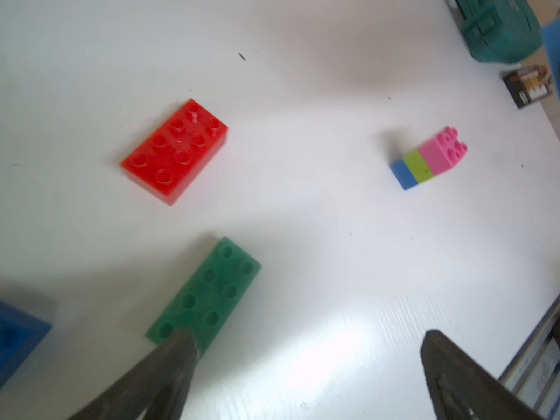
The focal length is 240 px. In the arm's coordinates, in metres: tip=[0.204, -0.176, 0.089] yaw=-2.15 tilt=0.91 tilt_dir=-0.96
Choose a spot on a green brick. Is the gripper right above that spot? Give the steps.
Green brick: pixel (203, 303)
Where the gripper would land: (260, 325)
Gap right in the picture ≈ -0.038 m
Gap up in the picture ≈ 0.013 m
Picture right, in the arm's axes = (cos(yaw), sin(yaw)) = (cos(-2.15), sin(-2.15)) = (-0.547, -0.837)
Picture up, in the arm's axes = (-sin(yaw), cos(yaw)) = (0.837, -0.547)
Move = gap right × picture right + gap up × picture up = -0.038 × (-0.547, -0.837) + 0.013 × (0.837, -0.547) = (0.032, 0.025) m
New position = tip + move = (0.204, -0.176) + (0.032, 0.025) = (0.236, -0.151) m
Length of the move = √(0.032² + 0.025²) = 0.041 m
Lined up (within 0.02 m)? 0.041 ≥ 0.02, so no
